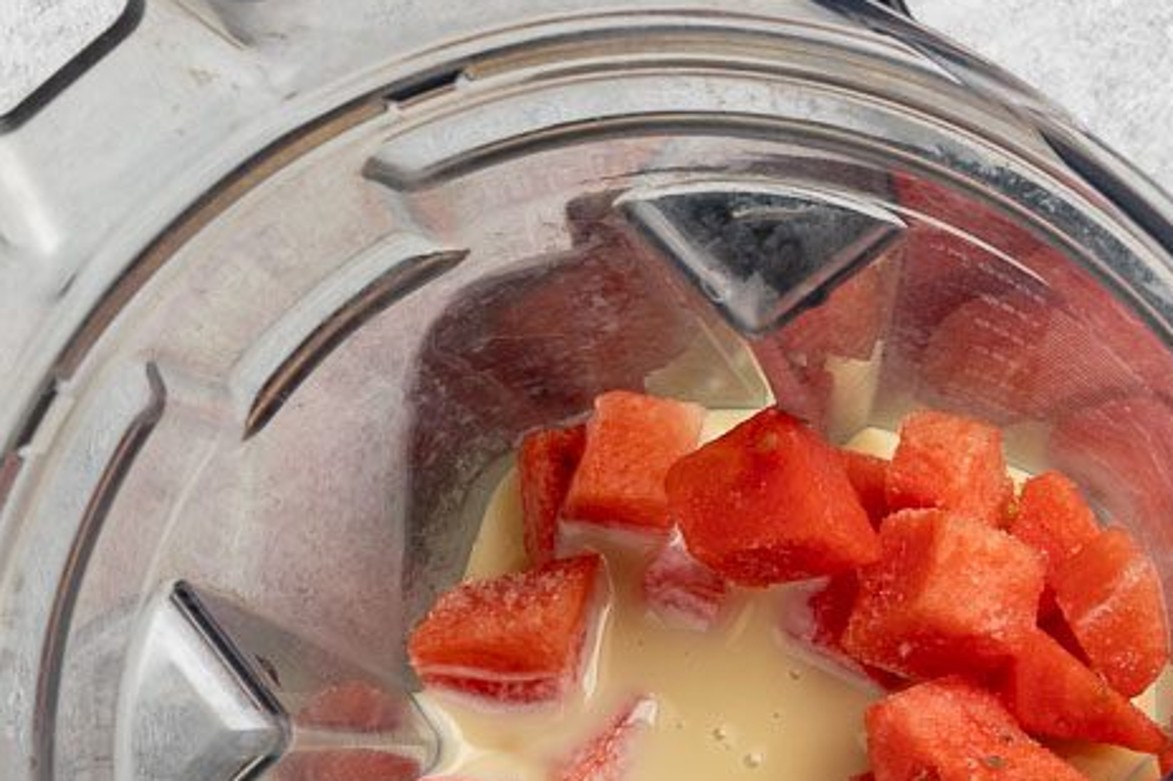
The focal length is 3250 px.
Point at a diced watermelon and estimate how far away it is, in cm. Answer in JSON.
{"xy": [769, 506], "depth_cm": 47.1}
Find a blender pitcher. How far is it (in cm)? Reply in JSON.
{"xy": [246, 721], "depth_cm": 48.3}
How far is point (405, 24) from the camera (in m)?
0.448
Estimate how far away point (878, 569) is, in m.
0.479
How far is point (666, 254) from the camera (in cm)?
48.8
